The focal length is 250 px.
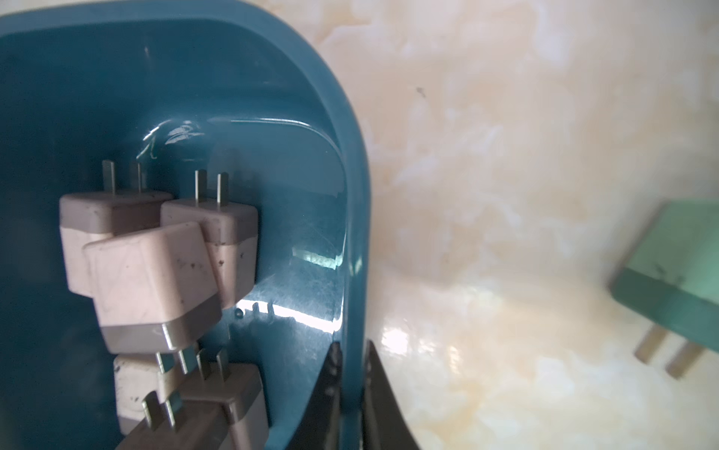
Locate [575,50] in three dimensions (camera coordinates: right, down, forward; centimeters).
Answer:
(9.3, -6.6, 10.5)

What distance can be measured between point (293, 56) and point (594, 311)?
0.516ft

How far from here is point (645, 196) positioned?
0.348 feet

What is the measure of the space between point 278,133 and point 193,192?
5.7 centimetres

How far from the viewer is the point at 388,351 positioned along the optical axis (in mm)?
138

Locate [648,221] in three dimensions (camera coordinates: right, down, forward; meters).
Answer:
(0.126, 0.001, 0.107)

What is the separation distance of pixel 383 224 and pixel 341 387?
7.4 centimetres

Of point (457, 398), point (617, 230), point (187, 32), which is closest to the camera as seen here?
point (187, 32)

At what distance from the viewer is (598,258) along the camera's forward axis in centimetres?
11.2

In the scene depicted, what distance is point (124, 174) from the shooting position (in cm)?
13.5

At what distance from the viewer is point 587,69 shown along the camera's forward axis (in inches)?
4.13

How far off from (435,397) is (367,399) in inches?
3.45

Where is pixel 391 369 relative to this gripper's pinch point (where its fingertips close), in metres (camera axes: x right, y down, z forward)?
(0.020, 0.026, 0.043)

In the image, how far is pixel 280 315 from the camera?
14.2 centimetres

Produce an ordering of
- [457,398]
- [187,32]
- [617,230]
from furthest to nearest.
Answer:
[457,398]
[617,230]
[187,32]

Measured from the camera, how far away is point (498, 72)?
0.111 meters

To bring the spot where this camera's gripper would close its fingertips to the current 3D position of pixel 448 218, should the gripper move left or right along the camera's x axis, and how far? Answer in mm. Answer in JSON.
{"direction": "right", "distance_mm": 45}

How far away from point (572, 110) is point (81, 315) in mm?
256

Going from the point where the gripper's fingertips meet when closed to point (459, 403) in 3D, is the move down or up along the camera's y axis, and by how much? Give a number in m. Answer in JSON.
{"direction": "down", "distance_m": 0.040}

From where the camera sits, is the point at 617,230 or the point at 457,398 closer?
the point at 617,230

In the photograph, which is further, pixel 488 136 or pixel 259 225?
pixel 259 225

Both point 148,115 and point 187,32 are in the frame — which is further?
point 148,115

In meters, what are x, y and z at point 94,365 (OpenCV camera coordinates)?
(-0.143, 0.074, 0.138)

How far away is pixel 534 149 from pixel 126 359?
0.217 metres

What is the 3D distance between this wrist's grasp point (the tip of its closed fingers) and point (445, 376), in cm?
6.6

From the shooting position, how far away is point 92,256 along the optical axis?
0.326 feet

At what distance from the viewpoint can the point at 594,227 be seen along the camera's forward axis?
111 mm
